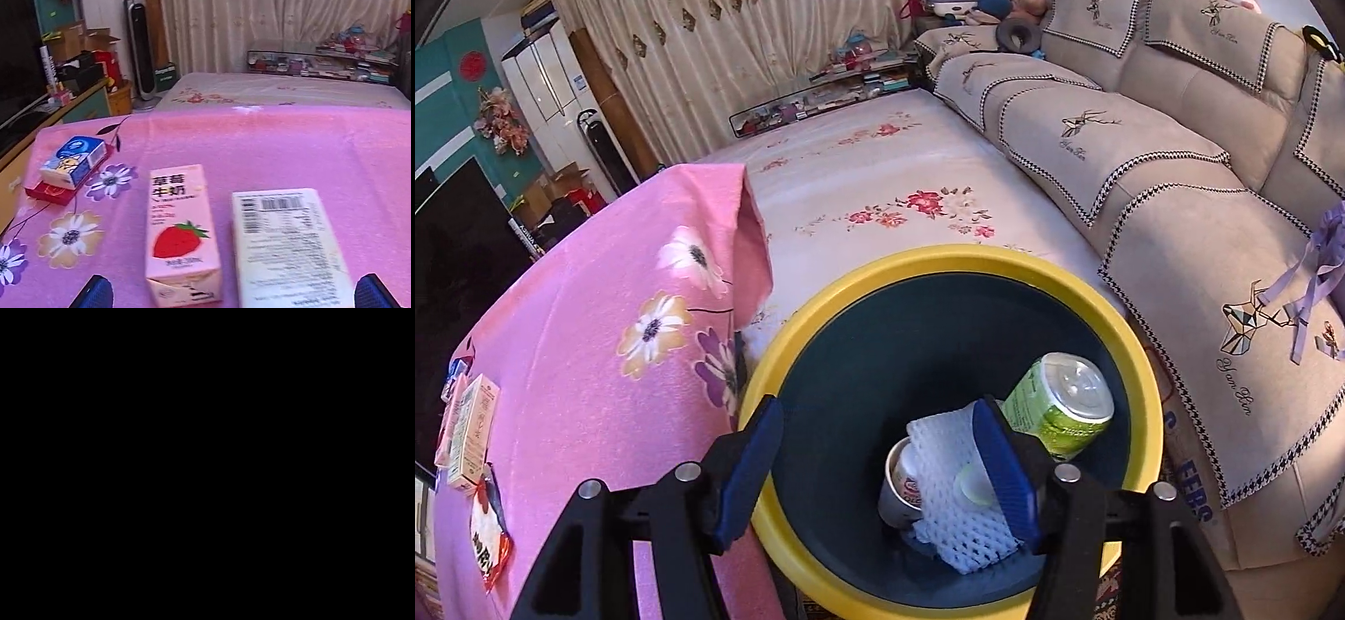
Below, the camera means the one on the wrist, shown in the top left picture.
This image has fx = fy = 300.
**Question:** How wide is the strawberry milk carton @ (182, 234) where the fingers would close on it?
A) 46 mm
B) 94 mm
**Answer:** A

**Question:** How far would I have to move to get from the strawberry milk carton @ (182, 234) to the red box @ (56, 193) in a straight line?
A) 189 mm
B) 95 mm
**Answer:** A

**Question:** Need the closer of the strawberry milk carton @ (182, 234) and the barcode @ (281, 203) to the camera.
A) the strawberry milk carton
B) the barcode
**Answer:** A

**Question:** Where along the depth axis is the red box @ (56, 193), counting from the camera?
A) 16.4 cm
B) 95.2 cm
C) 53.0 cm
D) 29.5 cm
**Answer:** D

